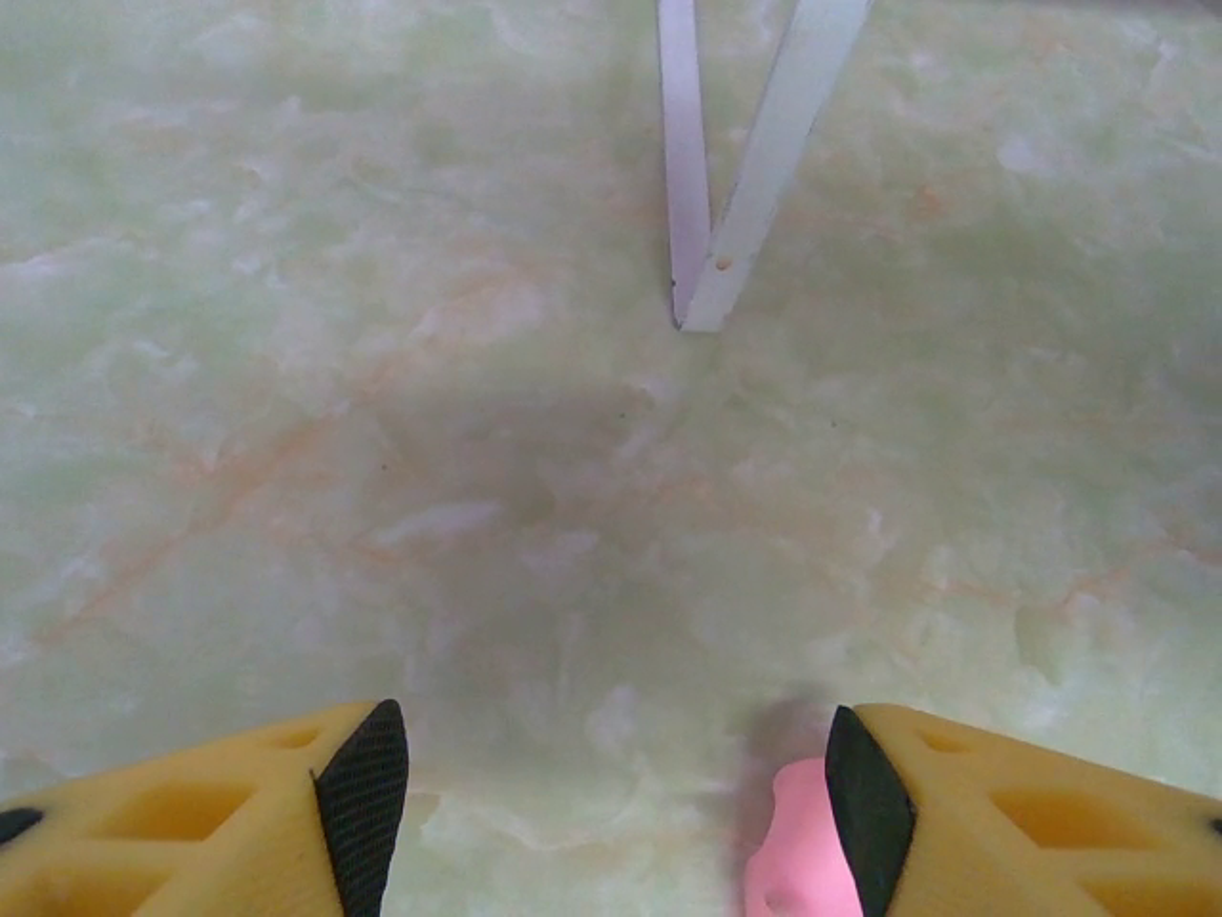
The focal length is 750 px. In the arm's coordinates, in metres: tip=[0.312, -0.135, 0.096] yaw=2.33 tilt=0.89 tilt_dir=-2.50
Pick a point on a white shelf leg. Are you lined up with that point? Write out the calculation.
White shelf leg: at (711, 258)
Where the gripper would land, going straight down: (568, 716)
Offset right in the picture ≈ 0.026 m
Offset up in the picture ≈ 0.098 m
Picture right, in the arm's axes = (cos(yaw), sin(yaw)) = (cos(2.33), sin(2.33)) = (-0.688, 0.725)
Picture up, in the arm's axes = (-sin(yaw), cos(yaw)) = (-0.725, -0.688)
Move = offset right × picture right + offset up × picture up = 0.026 × (-0.688, 0.725) + 0.098 × (-0.725, -0.688) = (-0.089, -0.049) m
Goal = tip + move = (0.312, -0.135) + (-0.089, -0.049) = (0.223, -0.184) m
Length of the move = √((-0.089)² + (-0.049)²) = 0.102 m
Lined up (within 0.02 m)? 0.102 ≥ 0.02, so no
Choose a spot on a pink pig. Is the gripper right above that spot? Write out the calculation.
Pink pig: at (799, 877)
Where the gripper would land, going straight down: (568, 716)
Offset right in the picture ≈ 0.043 m
Offset up in the picture ≈ -0.030 m
Picture right, in the arm's axes = (cos(yaw), sin(yaw)) = (cos(2.33), sin(2.33)) = (-0.688, 0.725)
Picture up, in the arm's axes = (-sin(yaw), cos(yaw)) = (-0.725, -0.688)
Move = offset right × picture right + offset up × picture up = 0.043 × (-0.688, 0.725) + (-0.030) × (-0.725, -0.688) = (-0.008, 0.052) m
Goal = tip + move = (0.312, -0.135) + (-0.008, 0.052) = (0.304, -0.083) m
Length of the move = √((-0.008)² + 0.052²) = 0.053 m
Lined up (within 0.02 m)? 0.053 ≥ 0.02, so no
